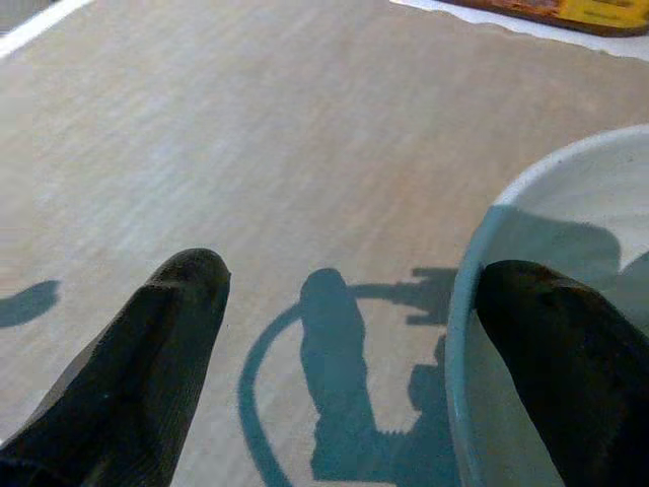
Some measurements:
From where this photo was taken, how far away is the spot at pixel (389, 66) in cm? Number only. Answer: 24.0
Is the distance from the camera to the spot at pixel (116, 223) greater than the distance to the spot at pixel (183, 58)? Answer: no
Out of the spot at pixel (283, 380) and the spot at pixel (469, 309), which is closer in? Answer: spot at pixel (469, 309)
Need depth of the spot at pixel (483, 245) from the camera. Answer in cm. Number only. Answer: 10.1
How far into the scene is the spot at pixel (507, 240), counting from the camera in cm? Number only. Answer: 11.1
